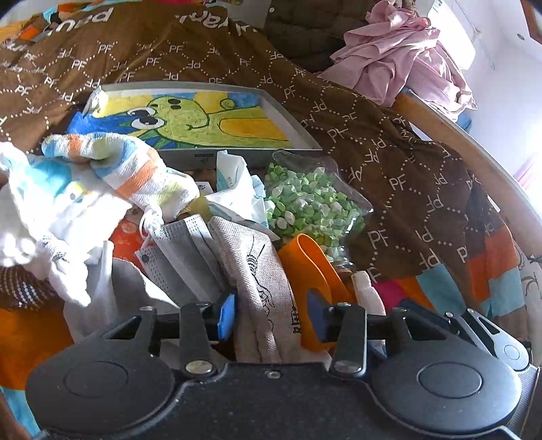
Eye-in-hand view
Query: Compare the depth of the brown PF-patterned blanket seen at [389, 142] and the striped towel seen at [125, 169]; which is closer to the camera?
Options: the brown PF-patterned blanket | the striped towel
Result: the striped towel
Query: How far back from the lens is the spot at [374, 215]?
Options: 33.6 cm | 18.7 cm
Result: 33.6 cm
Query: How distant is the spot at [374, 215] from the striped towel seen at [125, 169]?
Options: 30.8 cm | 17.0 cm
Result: 30.8 cm
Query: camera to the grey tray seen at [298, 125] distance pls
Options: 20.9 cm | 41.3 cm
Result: 41.3 cm
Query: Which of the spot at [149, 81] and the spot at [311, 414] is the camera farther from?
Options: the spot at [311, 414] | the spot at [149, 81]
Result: the spot at [149, 81]
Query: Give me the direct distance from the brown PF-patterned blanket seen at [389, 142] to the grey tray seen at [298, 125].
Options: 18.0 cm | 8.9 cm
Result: 18.0 cm
